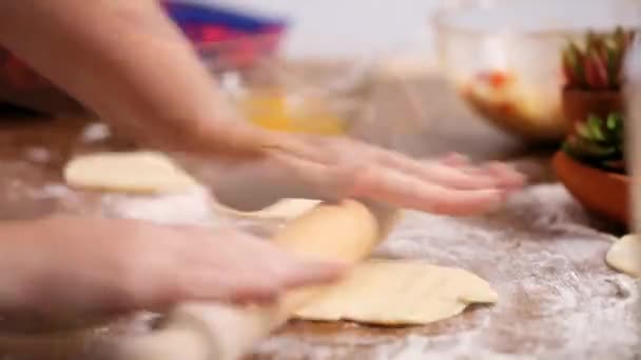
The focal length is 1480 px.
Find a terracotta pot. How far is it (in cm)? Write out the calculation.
Location: (595, 187)
Edge pixels: (552, 159), (628, 212)
Size in pixels = √((628 - 552)² + (212 - 159)²) = 93 px
Real size ≈ 6.5 cm
Depth = focal length · real size / size in pixels = 1480 · 6.5 / 93 = 103.4 cm
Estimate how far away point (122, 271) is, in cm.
79.9
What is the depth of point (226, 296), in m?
0.812
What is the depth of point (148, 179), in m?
1.155
